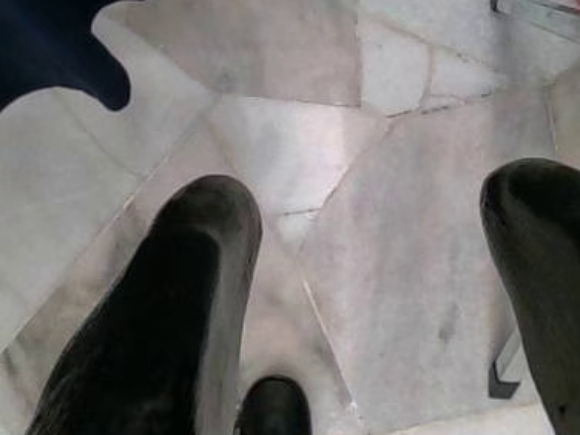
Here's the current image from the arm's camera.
Operator: is the camera less than 510 mm away from pixel (134,57)
(Y/N)
Robot: N
Operator: Which one is deeper in the image, pixel (508,273) or pixel (383,253)?
Robot: pixel (383,253)
Operator: Give me the range from the camera to pixel (520,128). [mm]
Robot: about 661 mm
